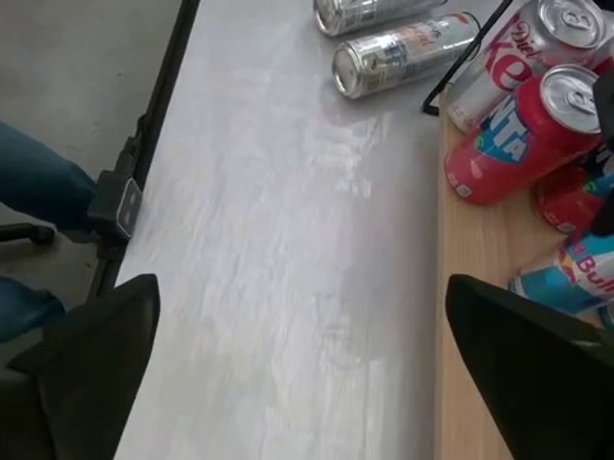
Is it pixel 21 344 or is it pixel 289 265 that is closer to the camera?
pixel 21 344

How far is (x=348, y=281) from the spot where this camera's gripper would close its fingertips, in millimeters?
288

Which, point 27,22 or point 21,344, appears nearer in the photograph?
point 21,344

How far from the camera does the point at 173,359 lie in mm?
337

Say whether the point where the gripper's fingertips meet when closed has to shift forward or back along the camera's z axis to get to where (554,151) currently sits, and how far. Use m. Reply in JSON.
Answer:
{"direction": "forward", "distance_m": 0.190}

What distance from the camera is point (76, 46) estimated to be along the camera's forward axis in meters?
1.345

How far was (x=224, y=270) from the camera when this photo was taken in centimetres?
37.1

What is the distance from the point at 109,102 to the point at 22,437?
1.460 meters

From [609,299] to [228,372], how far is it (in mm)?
288

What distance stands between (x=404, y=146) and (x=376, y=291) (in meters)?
0.164

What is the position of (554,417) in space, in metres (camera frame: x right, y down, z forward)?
(0.046, 0.035, 0.082)

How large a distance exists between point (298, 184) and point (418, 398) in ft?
0.736

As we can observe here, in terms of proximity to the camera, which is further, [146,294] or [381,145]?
[381,145]

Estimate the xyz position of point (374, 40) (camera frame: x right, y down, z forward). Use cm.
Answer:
(6.6, -19.0, 42.1)

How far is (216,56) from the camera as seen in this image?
1.450 ft

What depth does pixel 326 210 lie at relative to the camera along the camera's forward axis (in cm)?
41.2

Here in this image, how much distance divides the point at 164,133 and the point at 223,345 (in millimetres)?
214

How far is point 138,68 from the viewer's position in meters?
1.364

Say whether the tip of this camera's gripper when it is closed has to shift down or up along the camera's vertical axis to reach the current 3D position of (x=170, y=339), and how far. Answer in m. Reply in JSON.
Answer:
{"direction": "down", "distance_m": 0.074}

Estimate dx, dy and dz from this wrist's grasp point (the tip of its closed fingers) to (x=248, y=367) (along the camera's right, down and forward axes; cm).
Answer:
(-5.0, 9.8, 24.0)

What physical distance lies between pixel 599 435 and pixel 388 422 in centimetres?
31.6

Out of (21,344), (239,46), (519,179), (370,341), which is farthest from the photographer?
(239,46)

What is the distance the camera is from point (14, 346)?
0.061m

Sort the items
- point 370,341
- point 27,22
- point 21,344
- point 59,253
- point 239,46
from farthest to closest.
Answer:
point 27,22
point 59,253
point 239,46
point 370,341
point 21,344

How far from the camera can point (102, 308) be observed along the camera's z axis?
0.079m

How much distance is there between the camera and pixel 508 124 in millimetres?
309

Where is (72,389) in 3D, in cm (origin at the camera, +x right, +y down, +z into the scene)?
(-3.7, 2.5, 6.2)
